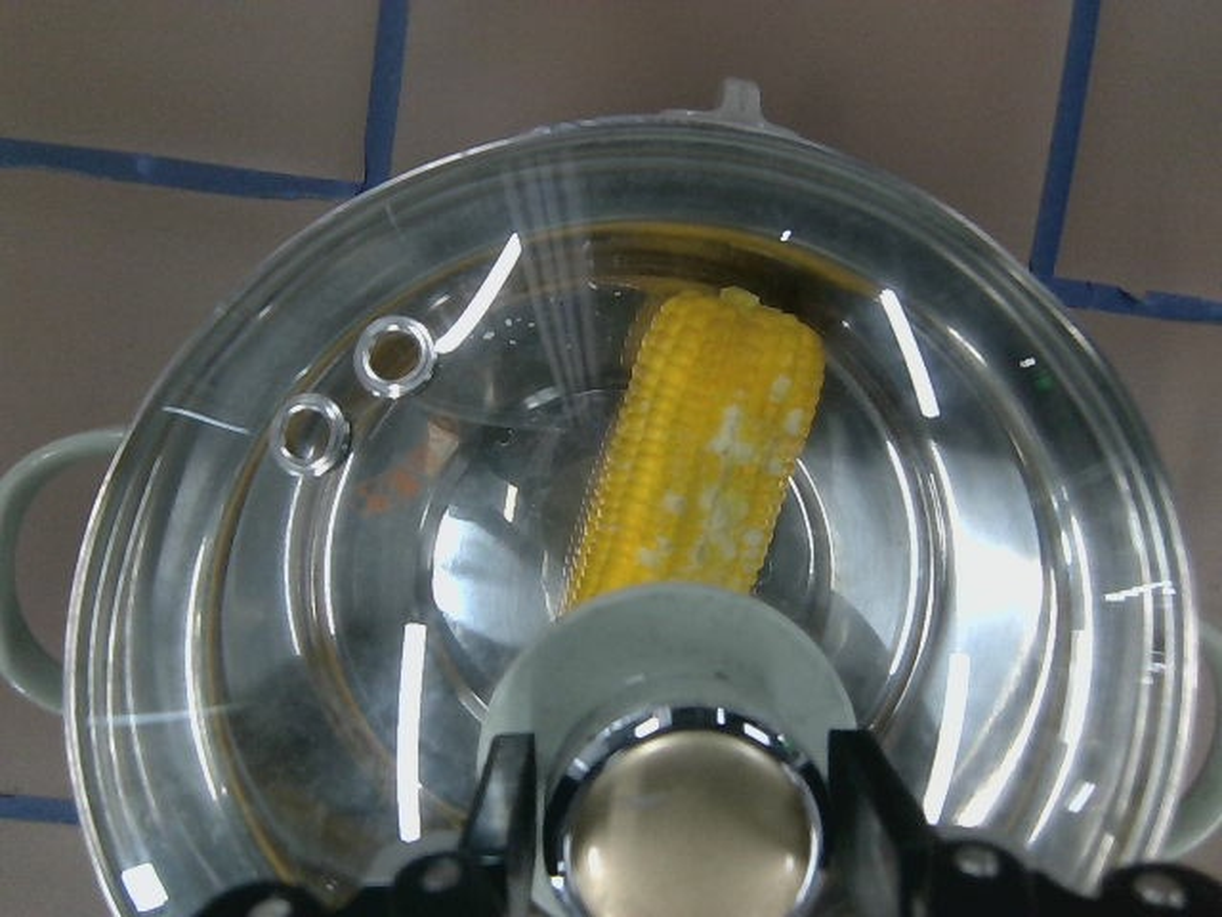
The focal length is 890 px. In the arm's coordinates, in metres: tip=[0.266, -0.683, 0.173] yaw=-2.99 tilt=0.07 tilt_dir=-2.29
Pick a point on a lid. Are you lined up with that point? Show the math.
Lid: at (337, 516)
Where the gripper would land: (680, 778)
Gap right in the picture ≈ -0.082 m
Gap up in the picture ≈ 0.039 m
Picture right, in the arm's axes = (cos(yaw), sin(yaw)) = (cos(-2.99), sin(-2.99)) = (-0.989, -0.151)
Picture up, in the arm's axes = (-sin(yaw), cos(yaw)) = (0.151, -0.989)
Move = gap right * picture right + gap up * picture up = -0.082 * (-0.989, -0.151) + 0.039 * (0.151, -0.989) = (0.087, -0.026) m
Target = tip + move = (0.266, -0.683) + (0.087, -0.026) = (0.353, -0.709) m
Distance to move = sqrt(0.087^2 + (-0.026)^2) = 0.091 m
Lined up (within 0.02 m)? 0.091 >= 0.02, so no
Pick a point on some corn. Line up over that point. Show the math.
Corn: at (715, 419)
Where the gripper would land: (680, 778)
Gap right in the picture ≈ 0.019 m
Gap up in the picture ≈ 0.063 m
Picture right, in the arm's axes = (cos(yaw), sin(yaw)) = (cos(-2.99), sin(-2.99)) = (-0.989, -0.151)
Picture up, in the arm's axes = (-sin(yaw), cos(yaw)) = (0.151, -0.989)
Move = gap right * picture right + gap up * picture up = 0.019 * (-0.989, -0.151) + 0.063 * (0.151, -0.989) = (-0.009, -0.065) m
Target = tip + move = (0.266, -0.683) + (-0.009, -0.065) = (0.257, -0.748) m
Distance to move = sqrt((-0.009)^2 + (-0.065)^2) = 0.066 m
Already lined up (within 0.02 m)? 0.066 >= 0.02, so no
